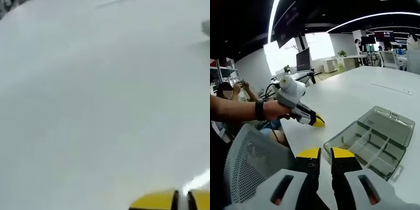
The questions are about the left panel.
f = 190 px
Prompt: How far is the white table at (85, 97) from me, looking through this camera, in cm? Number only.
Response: 21.2

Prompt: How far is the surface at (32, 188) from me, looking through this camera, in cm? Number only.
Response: 16.0

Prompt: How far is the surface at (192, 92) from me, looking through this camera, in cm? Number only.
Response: 17.1

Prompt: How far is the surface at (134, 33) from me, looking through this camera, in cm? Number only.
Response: 28.1

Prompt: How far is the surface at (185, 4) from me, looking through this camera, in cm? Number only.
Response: 32.6

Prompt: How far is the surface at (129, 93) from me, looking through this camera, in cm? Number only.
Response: 19.6

